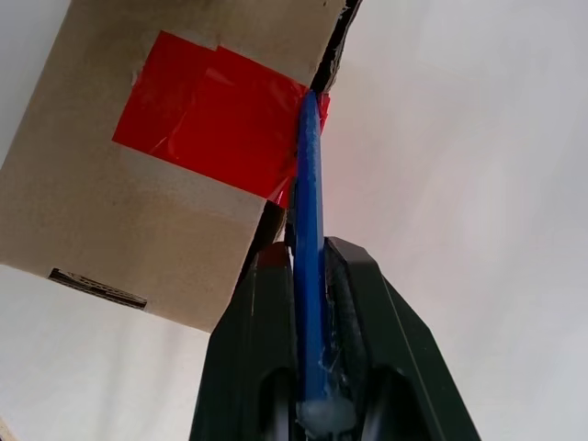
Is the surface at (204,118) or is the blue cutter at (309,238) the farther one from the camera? The surface at (204,118)
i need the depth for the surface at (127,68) 0.111 m
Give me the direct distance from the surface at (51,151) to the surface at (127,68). 0.034 m
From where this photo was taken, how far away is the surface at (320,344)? 0.066 m
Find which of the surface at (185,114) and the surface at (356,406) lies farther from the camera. The surface at (185,114)
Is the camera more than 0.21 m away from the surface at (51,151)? No
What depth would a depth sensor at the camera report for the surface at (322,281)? 0.077 m
